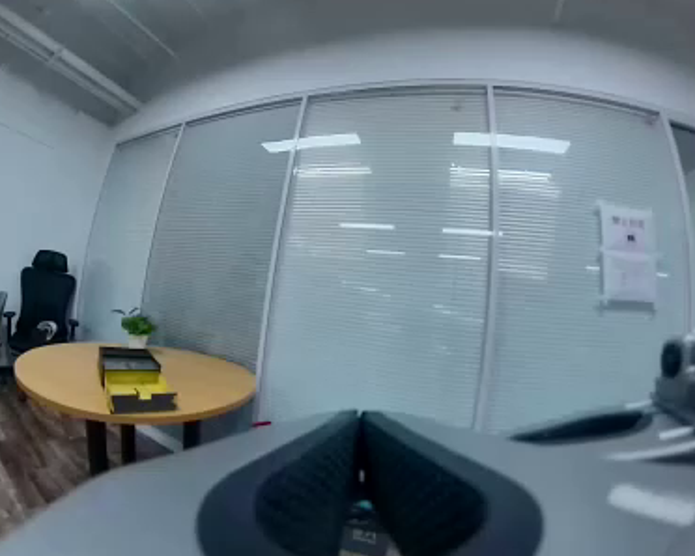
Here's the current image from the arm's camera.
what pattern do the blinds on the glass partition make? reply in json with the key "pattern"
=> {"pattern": "thin horizontal stripes"}
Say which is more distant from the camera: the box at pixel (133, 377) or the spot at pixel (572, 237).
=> The spot at pixel (572, 237).
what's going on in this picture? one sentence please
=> a gripper with dark fingers is over a grey surface in an office, with a round wooden table and glass partitions with blinds in the background.
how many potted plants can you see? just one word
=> one
